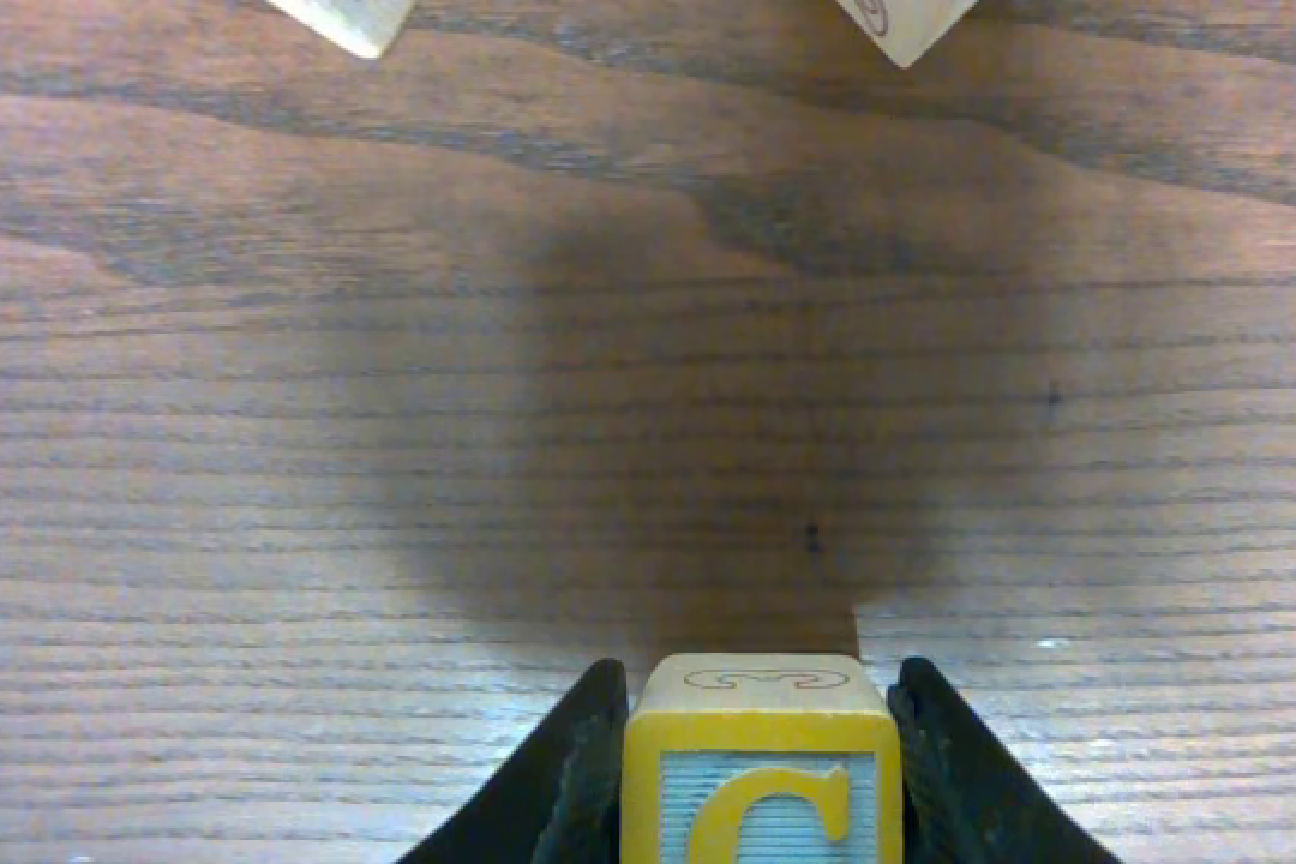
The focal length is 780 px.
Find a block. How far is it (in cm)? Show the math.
Location: (759, 733)
Opposite edges: (625, 759), (898, 759)
Apparent size = 898 − 625 = 273 px
True size ≈ 2.6 cm
Depth = focal length × true size ÷ apparent size = 780 × 2.6 ÷ 273 = 7.4 cm
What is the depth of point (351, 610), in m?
0.11
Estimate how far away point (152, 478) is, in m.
0.11
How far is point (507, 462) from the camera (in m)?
0.11
